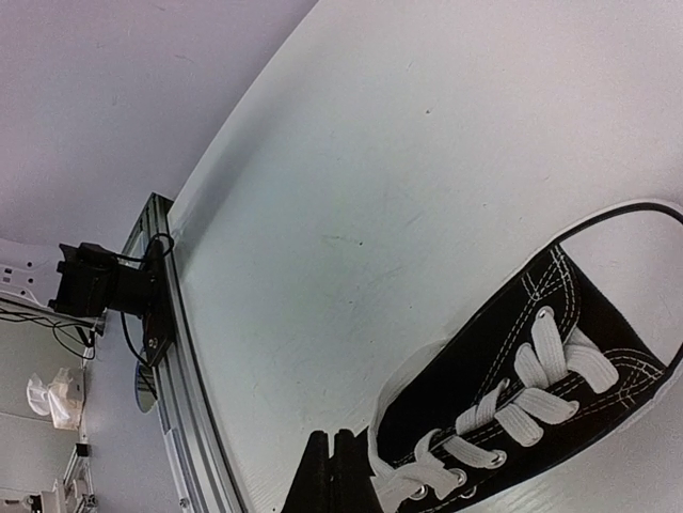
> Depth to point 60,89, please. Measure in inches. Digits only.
15.5
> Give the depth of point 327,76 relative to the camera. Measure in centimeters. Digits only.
36.4
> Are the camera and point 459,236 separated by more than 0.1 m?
yes
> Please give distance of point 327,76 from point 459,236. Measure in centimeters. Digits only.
25.2
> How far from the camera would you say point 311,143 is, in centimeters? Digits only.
34.2
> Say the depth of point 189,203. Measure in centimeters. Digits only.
51.4
